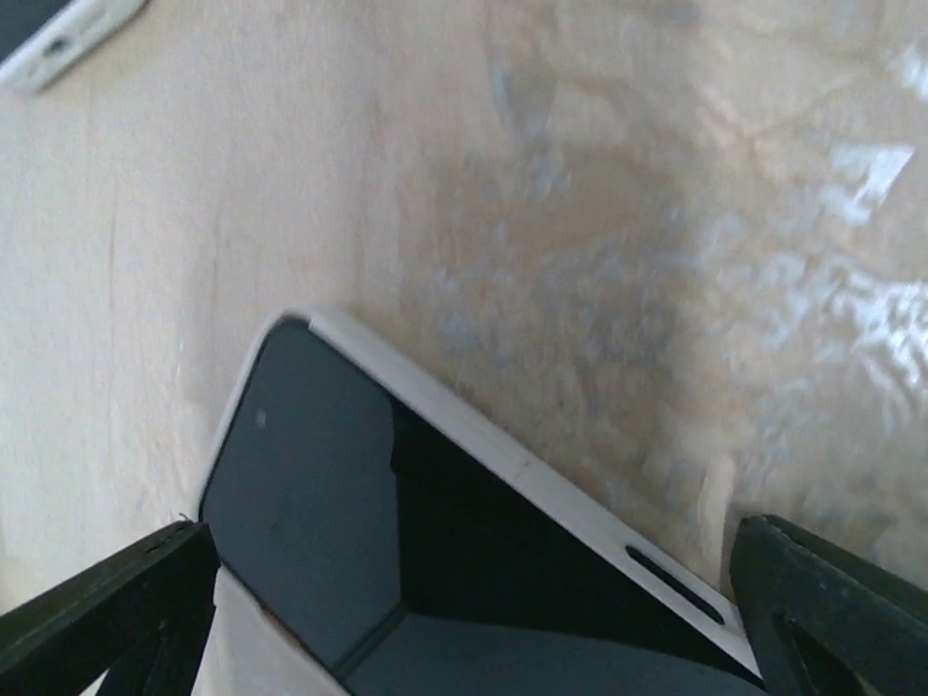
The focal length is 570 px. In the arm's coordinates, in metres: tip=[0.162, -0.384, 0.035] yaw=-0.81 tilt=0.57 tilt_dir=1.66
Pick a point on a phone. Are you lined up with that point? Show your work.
Phone: at (47, 35)
Spot straight below the gripper: (513, 514)
Offset right in the image ≈ -0.127 m
Offset up in the image ≈ 0.113 m
Image right, in the arm's axes = (cos(yaw), sin(yaw)) = (cos(-0.81), sin(-0.81)) = (0.689, -0.724)
Image up, in the arm's axes = (-sin(yaw), cos(yaw)) = (0.724, 0.689)
Move = offset right × image right + offset up × image up = -0.127 × (0.689, -0.724) + 0.113 × (0.724, 0.689) = (-0.006, 0.170) m
Goal = tip + move = (0.162, -0.384) + (-0.006, 0.170) = (0.156, -0.214) m
Length of the move = √((-0.006)² + 0.170²) = 0.170 m
Lined up (within 0.02 m)? 0.170 ≥ 0.02, so no
